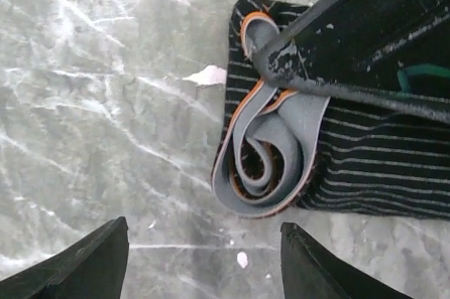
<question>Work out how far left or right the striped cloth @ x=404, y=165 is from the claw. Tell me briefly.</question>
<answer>Measured left/right from the fingertips, the striped cloth @ x=404, y=165 sits 8 cm to the right.</answer>
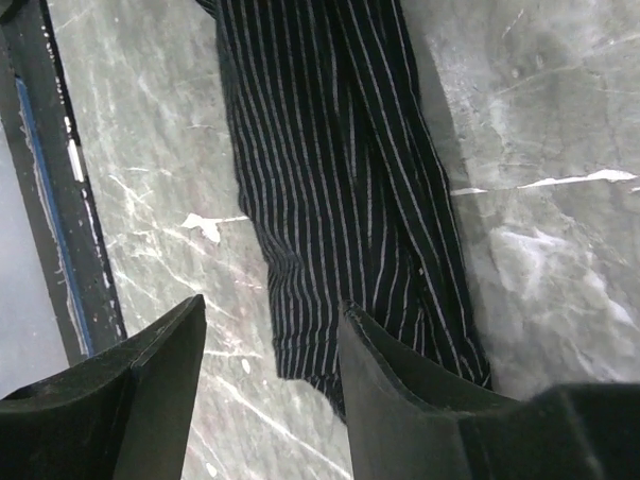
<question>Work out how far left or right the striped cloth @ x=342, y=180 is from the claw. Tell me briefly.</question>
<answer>Measured left/right from the fingertips, the striped cloth @ x=342, y=180 sits 3 cm to the right.</answer>
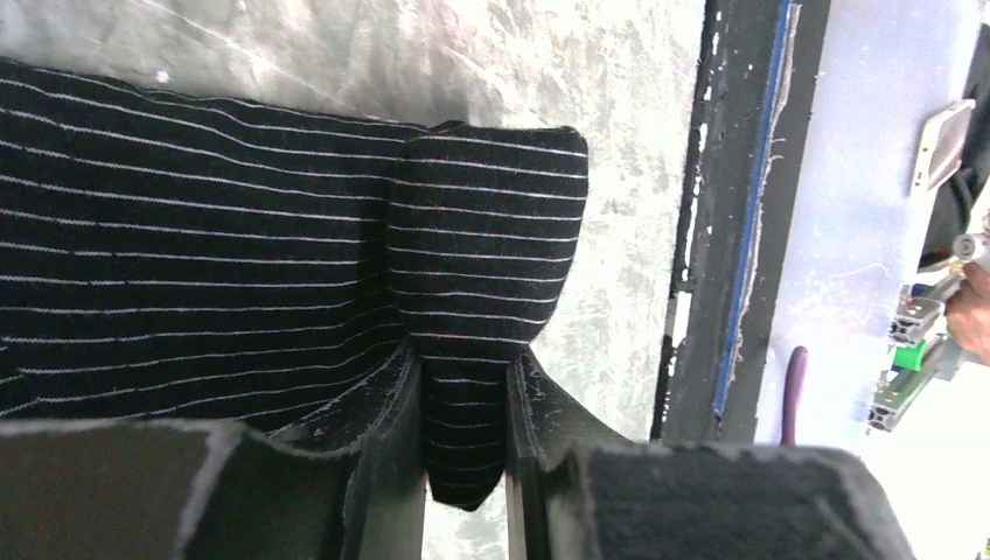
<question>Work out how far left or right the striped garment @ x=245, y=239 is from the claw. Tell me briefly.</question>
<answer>Measured left/right from the fingertips, the striped garment @ x=245, y=239 sits 5 cm to the left.</answer>
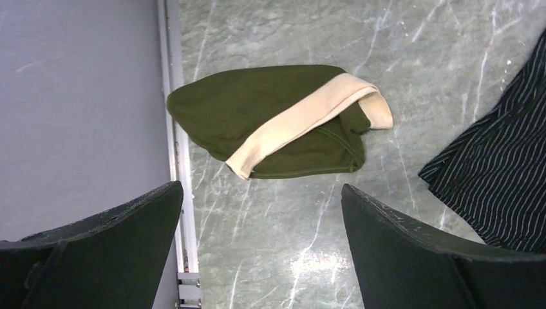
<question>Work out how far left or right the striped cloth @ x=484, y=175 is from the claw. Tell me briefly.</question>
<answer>Measured left/right from the fingertips, the striped cloth @ x=484, y=175 sits 23 cm to the right.</answer>
